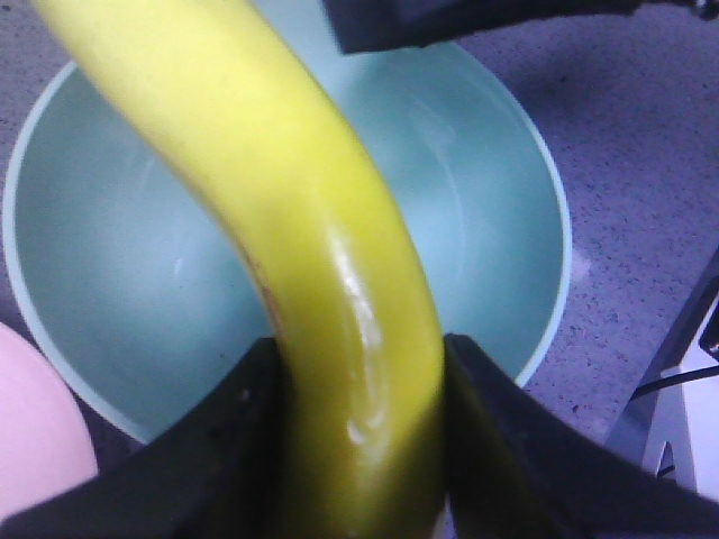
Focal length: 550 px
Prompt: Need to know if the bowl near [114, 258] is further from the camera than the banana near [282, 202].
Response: yes

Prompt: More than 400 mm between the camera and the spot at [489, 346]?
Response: no

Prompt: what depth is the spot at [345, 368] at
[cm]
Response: 9.2 cm

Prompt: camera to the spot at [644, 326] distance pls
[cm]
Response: 32.7 cm

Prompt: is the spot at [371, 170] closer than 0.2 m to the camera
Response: yes

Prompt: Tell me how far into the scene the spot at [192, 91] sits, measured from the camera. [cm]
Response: 9.4 cm

